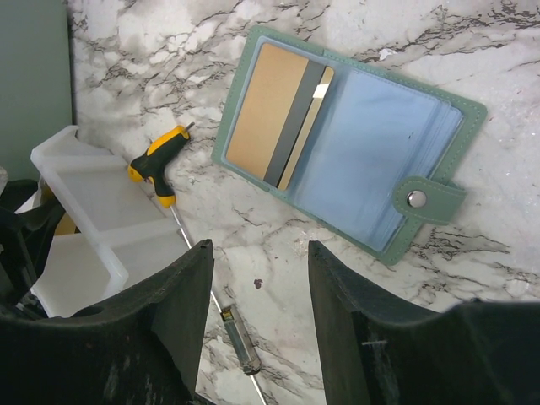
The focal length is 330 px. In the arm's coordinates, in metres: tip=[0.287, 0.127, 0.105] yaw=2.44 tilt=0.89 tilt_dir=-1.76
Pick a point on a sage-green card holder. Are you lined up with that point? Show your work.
Sage-green card holder: pixel (359, 143)
Spot straight below the gripper: (328, 220)
Gap right in the picture ≈ 0.020 m
Gap up in the picture ≈ 0.049 m
Picture right, in the arm's axes = (cos(yaw), sin(yaw)) = (cos(2.44), sin(2.44)) = (-0.764, 0.645)
Picture up, in the arm's axes = (-sin(yaw), cos(yaw)) = (-0.645, -0.764)
Move = gap right × picture right + gap up × picture up = 0.020 × (-0.764, 0.645) + 0.049 × (-0.645, -0.764) = (-0.047, -0.025) m
New position = tip + move = (0.287, 0.127) + (-0.047, -0.025) = (0.240, 0.102) m
Distance to move = √((-0.047)² + (-0.025)²) = 0.053 m
Lined up (within 0.02 m)? 0.053 ≥ 0.02, so no
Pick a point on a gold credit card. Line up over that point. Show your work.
Gold credit card: pixel (289, 83)
Spot straight below the gripper: (328, 220)
Gap right in the picture ≈ -0.025 m
Gap up in the picture ≈ 0.089 m
Picture right, in the arm's axes = (cos(yaw), sin(yaw)) = (cos(2.44), sin(2.44)) = (-0.764, 0.645)
Picture up, in the arm's axes = (-sin(yaw), cos(yaw)) = (-0.645, -0.764)
Move = gap right × picture right + gap up × picture up = -0.025 × (-0.764, 0.645) + 0.089 × (-0.645, -0.764) = (-0.038, -0.084) m
New position = tip + move = (0.287, 0.127) + (-0.038, -0.084) = (0.249, 0.043) m
Distance to move = √((-0.038)² + (-0.084)²) = 0.092 m
Lined up before the move (within 0.02 m)? 0.092 ≥ 0.02, so no
